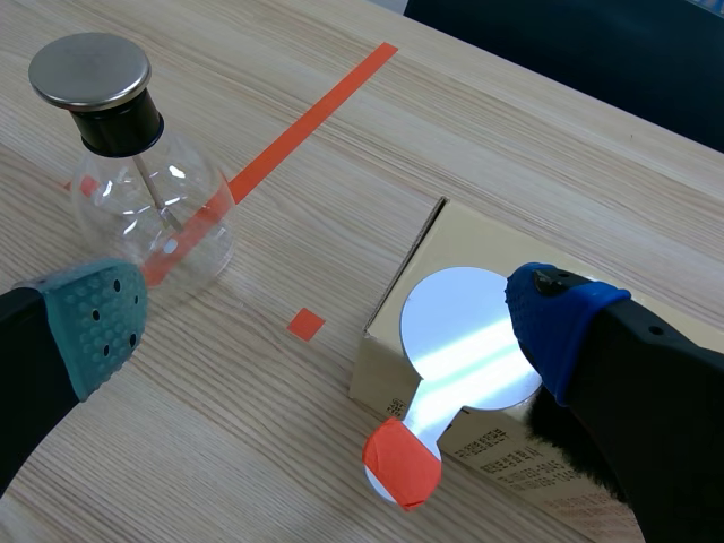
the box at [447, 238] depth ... 226 mm
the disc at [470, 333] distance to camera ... 200 mm
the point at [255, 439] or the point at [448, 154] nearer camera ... the point at [255, 439]
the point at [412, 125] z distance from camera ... 417 mm
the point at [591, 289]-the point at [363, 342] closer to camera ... the point at [591, 289]
